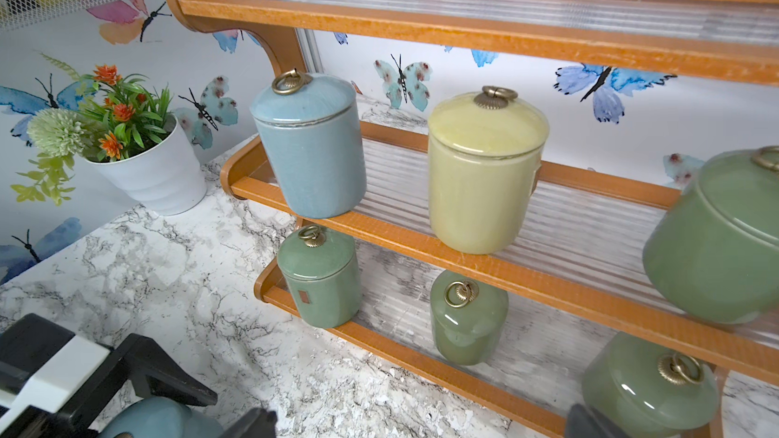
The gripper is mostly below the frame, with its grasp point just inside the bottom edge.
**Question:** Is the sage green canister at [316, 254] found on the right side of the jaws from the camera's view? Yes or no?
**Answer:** No

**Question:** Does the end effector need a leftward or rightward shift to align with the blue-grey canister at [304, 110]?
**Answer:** Left

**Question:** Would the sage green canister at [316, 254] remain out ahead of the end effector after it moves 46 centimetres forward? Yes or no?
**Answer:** No

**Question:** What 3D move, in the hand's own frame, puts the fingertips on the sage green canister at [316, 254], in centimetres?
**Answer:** 9.8 centimetres to the left, 5.5 centimetres down, 21.2 centimetres forward

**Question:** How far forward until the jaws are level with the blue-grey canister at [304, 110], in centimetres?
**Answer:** ~16.8 centimetres

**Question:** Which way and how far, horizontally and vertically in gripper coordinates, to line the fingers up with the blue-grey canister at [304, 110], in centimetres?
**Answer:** 7.7 centimetres to the left, 7.2 centimetres up

